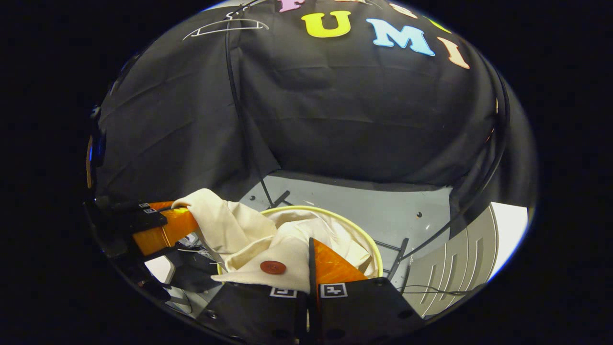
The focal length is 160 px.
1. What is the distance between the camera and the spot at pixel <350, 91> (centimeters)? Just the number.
62
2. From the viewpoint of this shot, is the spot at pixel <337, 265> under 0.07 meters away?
no
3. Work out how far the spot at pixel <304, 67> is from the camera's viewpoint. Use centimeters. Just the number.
59
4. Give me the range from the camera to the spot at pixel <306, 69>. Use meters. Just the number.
0.59
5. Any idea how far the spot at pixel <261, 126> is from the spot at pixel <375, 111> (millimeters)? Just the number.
703
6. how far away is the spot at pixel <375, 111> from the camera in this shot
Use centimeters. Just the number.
66
